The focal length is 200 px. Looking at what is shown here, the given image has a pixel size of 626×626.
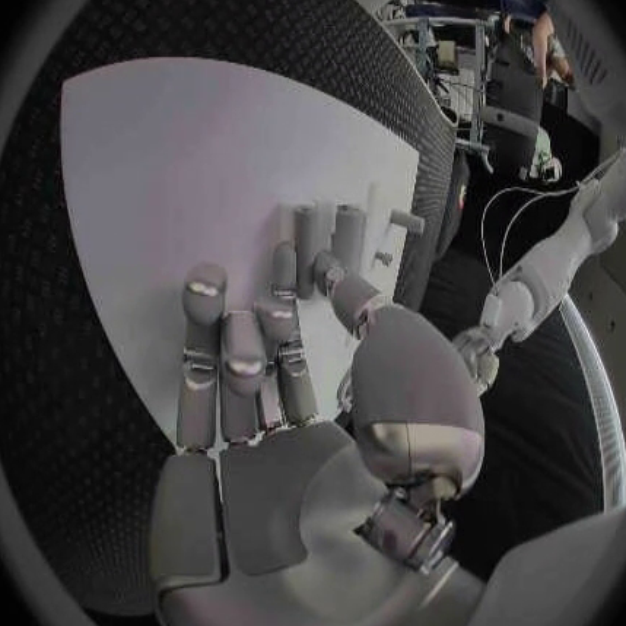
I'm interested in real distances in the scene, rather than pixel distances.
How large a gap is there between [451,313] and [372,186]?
171.0 cm

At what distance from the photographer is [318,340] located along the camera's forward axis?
0.699 feet

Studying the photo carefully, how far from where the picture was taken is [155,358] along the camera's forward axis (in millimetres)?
91

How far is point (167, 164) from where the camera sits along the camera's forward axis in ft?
0.217

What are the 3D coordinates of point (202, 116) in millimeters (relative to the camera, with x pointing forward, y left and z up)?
(68, 54, 76)

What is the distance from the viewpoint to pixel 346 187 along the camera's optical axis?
0.515 feet

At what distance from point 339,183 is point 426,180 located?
312 millimetres

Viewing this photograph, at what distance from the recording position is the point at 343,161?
0.468 ft

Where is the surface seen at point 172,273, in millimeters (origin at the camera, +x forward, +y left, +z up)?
(87, 73, 16)

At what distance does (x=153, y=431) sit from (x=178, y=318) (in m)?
0.072

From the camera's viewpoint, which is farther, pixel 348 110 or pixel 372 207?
pixel 372 207

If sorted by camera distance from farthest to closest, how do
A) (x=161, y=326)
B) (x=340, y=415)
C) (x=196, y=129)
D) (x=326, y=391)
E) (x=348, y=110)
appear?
1. (x=340, y=415)
2. (x=326, y=391)
3. (x=348, y=110)
4. (x=161, y=326)
5. (x=196, y=129)

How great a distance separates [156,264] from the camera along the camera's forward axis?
0.079 meters

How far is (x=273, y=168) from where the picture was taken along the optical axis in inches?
4.18

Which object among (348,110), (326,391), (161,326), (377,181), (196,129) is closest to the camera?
(196,129)

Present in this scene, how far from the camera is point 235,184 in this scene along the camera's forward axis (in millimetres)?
95

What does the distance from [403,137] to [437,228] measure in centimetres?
42.7

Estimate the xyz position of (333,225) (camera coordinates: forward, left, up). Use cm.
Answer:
(14.6, -1.6, 5.5)

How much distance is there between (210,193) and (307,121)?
0.246 ft

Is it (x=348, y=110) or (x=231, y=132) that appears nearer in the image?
(x=231, y=132)

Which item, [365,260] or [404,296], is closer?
[365,260]

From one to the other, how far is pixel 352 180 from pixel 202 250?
133 mm

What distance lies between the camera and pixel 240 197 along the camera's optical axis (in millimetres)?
99
